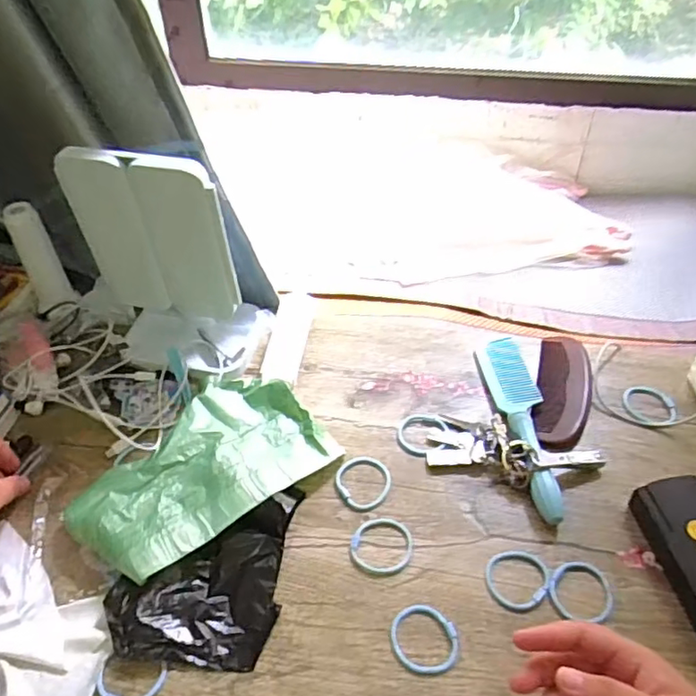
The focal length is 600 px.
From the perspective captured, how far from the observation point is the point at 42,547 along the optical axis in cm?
49.0

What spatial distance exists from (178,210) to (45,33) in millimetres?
188

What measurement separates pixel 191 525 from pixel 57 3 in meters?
0.430

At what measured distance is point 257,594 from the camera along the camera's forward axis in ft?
1.496

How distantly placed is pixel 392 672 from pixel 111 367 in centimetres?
40.5

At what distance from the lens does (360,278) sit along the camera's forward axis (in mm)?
943

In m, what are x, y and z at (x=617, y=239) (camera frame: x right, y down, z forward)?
(0.495, -0.200, 1.097)

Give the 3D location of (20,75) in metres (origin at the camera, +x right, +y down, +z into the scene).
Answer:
(-0.301, -0.250, 0.548)

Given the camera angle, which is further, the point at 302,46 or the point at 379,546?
the point at 302,46

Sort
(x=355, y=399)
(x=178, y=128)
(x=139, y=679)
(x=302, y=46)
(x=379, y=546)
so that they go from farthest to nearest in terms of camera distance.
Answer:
1. (x=302, y=46)
2. (x=355, y=399)
3. (x=178, y=128)
4. (x=379, y=546)
5. (x=139, y=679)

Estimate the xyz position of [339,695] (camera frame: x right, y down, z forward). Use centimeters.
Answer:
(-0.6, 24.1, 41.4)

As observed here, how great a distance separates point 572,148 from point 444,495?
0.961 m

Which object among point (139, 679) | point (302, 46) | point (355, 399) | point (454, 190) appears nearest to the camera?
point (139, 679)

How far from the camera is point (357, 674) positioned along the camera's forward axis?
42.3 cm

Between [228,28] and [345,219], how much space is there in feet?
6.223

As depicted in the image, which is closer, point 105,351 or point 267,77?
point 105,351

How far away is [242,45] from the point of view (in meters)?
2.585

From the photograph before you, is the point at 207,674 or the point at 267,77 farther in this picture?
the point at 267,77

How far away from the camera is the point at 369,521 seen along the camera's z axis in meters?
0.504

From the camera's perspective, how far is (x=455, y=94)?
46.08 inches

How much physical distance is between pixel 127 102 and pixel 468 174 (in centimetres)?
82.3

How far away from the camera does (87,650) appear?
0.431 m

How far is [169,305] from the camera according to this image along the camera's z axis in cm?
61.2
